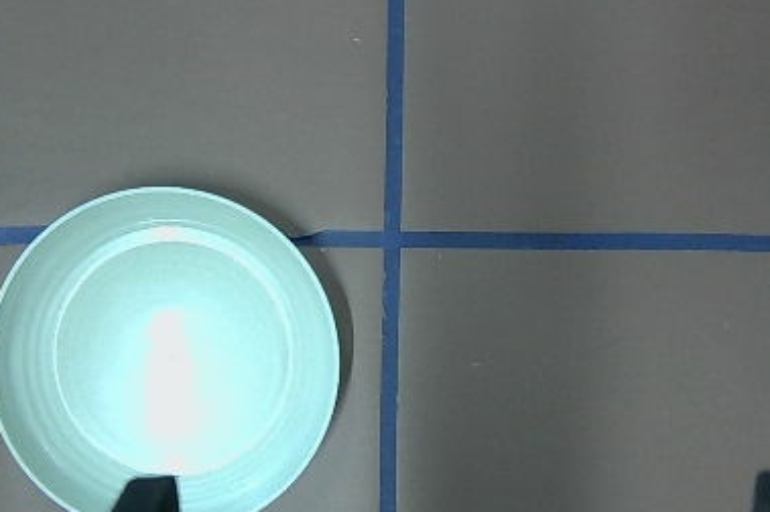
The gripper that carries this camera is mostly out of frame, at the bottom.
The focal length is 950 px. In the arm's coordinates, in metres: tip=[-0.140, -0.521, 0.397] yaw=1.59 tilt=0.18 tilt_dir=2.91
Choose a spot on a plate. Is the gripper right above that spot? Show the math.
Plate: pixel (165, 340)
Going straight down, the gripper lands at: (402, 312)
Gap right in the image: about -0.135 m
Gap up in the image: about -0.014 m
Image right, in the arm's axes = (cos(yaw), sin(yaw)) = (cos(1.59), sin(1.59)) = (-0.019, 1.000)
Image up, in the arm's axes = (-sin(yaw), cos(yaw)) = (-1.000, -0.019)
Move = gap right * image right + gap up * image up = -0.135 * (-0.019, 1.000) + (-0.014) * (-1.000, -0.019) = (0.017, -0.135) m
Target = tip + move = (-0.140, -0.521) + (0.017, -0.135) = (-0.123, -0.656) m
Length of the move = sqrt(0.017^2 + (-0.135)^2) = 0.136 m
Lined up (within 0.02 m)? 0.136 >= 0.02, so no
